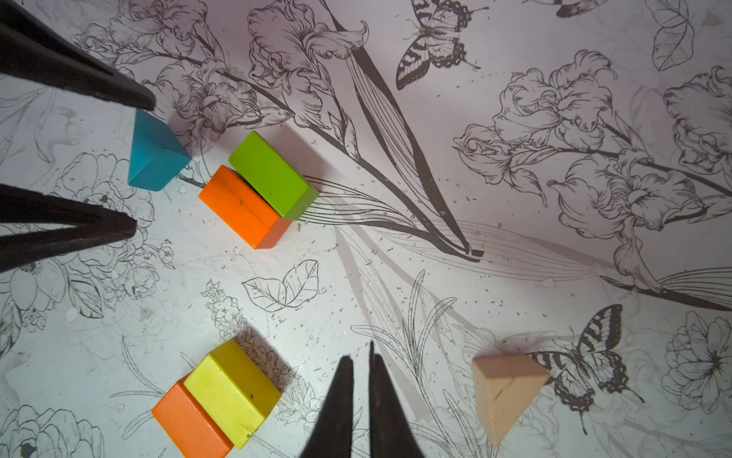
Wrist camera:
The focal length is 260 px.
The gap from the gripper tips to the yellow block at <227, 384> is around 13.9 centimetres.
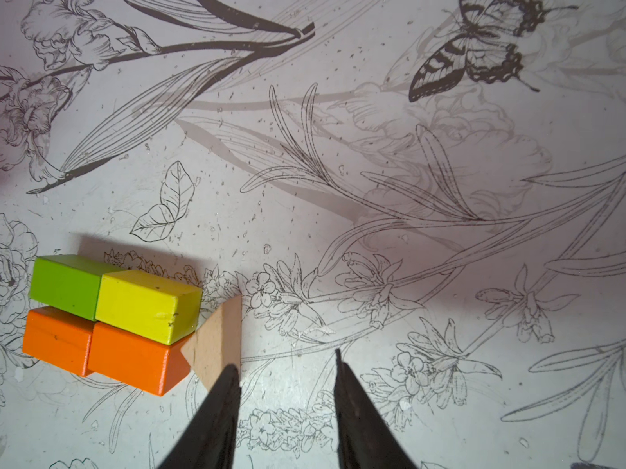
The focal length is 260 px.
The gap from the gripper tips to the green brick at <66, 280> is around 17.8 centimetres.
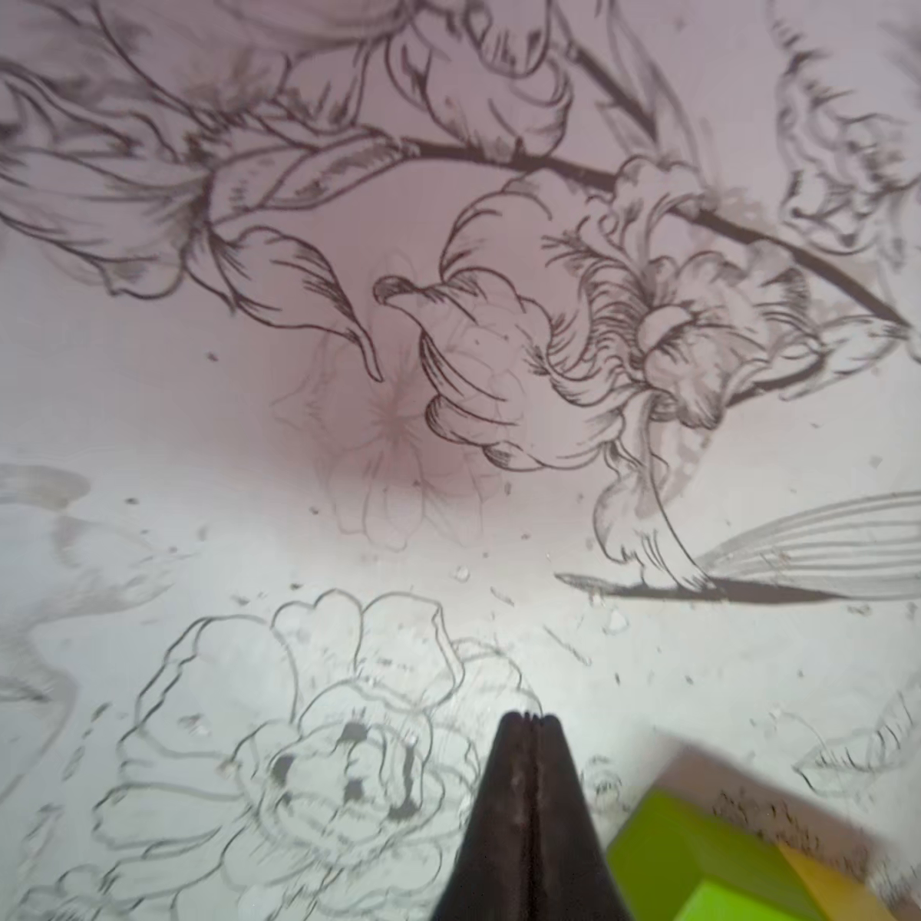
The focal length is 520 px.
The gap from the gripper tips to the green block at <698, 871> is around 8.7 centimetres.
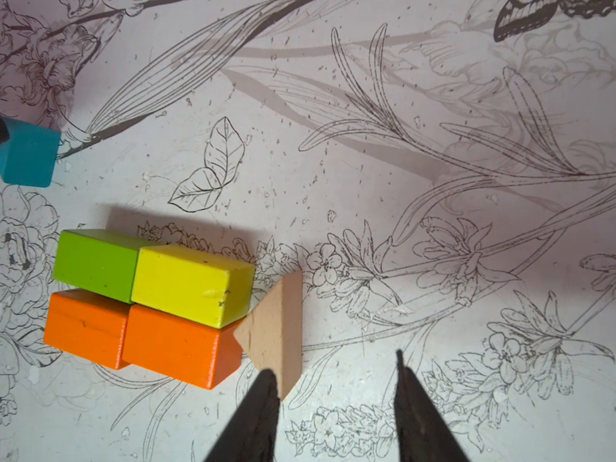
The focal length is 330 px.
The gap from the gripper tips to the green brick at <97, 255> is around 17.5 centimetres.
